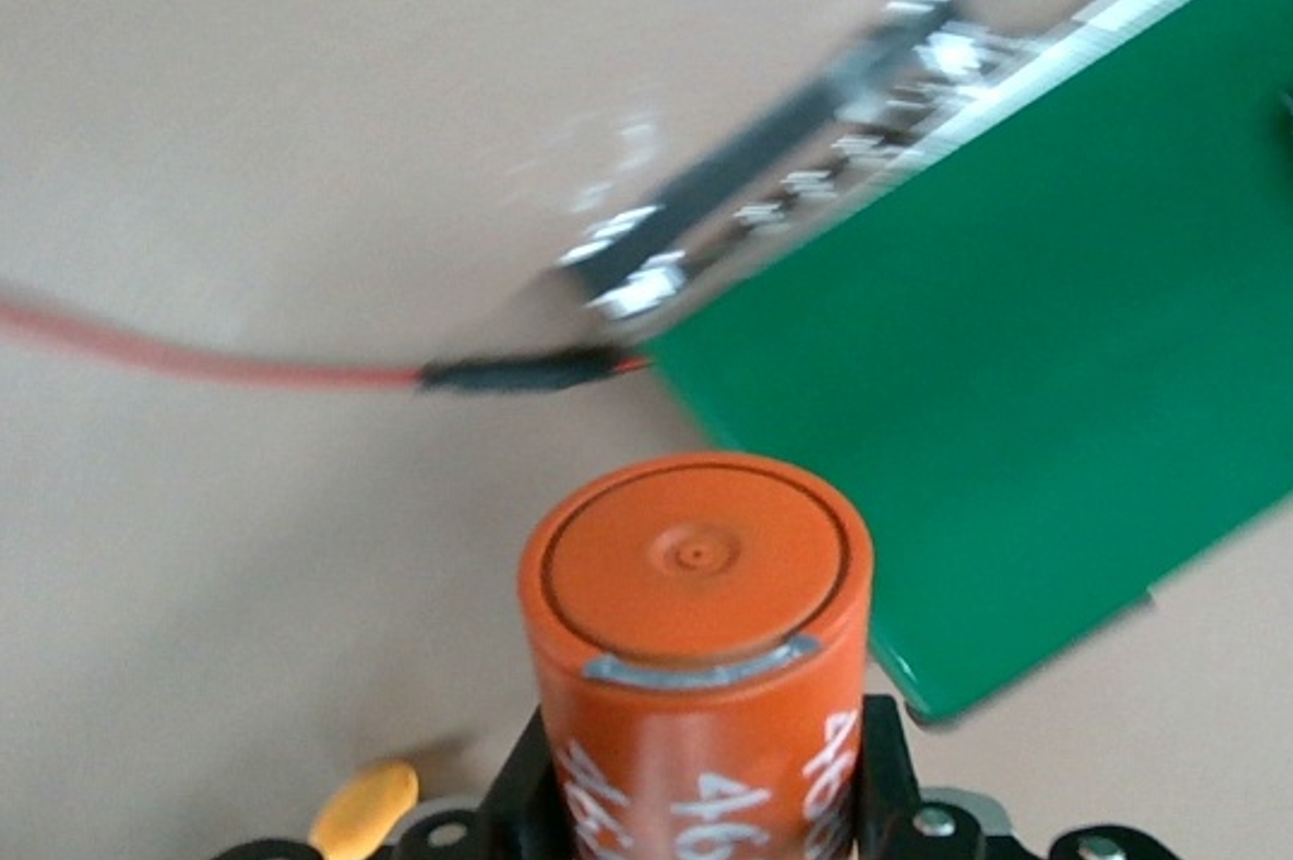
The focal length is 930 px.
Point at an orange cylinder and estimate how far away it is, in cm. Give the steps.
Location: (698, 587)
Opposite edges: (541, 706), (859, 706)
Size in pixels = 859 − 541 = 318 px
True size ≈ 4.2 cm
Distance = focal length × true size ÷ size in pixels = 930 × 4.2 ÷ 318 = 12.3 cm
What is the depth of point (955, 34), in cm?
24.4
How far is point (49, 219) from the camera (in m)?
0.257
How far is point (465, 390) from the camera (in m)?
0.291
